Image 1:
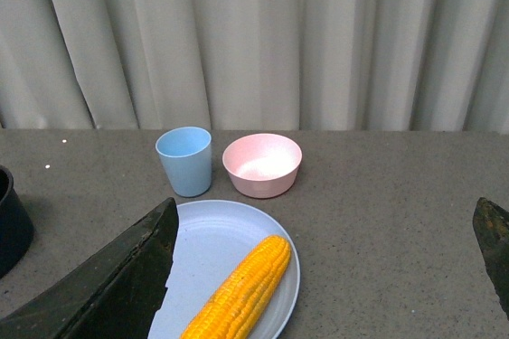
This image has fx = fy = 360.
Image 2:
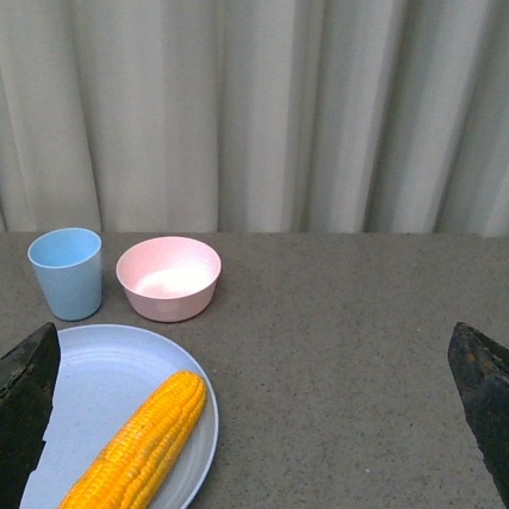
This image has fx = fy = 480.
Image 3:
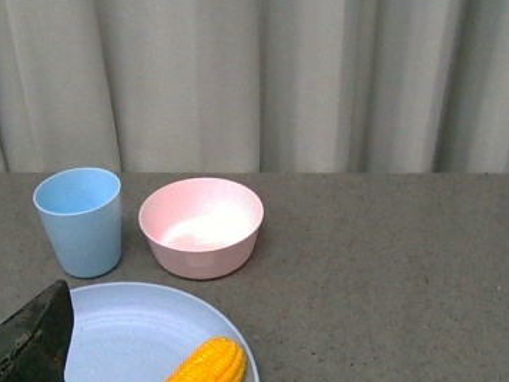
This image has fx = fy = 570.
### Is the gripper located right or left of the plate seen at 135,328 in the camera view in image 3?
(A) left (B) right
(B) right

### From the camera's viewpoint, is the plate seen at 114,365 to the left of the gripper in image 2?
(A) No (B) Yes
(B) Yes

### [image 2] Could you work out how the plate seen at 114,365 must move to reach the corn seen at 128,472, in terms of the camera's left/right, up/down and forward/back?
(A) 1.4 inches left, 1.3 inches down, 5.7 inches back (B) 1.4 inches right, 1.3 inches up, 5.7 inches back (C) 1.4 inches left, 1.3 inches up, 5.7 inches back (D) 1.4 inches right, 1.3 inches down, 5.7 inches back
(D) 1.4 inches right, 1.3 inches down, 5.7 inches back

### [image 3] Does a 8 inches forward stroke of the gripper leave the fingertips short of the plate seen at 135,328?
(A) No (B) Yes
(B) Yes

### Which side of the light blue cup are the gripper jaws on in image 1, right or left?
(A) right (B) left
(A) right

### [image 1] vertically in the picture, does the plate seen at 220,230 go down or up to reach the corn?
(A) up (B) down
(B) down

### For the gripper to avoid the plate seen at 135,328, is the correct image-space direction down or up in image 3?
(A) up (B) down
(A) up

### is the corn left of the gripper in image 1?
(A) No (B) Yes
(B) Yes

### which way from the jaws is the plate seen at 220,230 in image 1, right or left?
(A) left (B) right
(A) left

